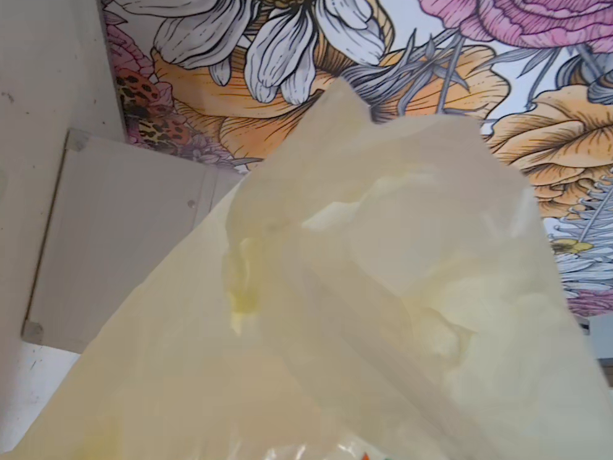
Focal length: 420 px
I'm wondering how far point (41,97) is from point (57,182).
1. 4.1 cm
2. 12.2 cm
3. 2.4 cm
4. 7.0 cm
4

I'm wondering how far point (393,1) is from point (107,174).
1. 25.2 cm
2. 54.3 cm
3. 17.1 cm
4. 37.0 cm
1

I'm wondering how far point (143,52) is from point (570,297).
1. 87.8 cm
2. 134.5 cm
1

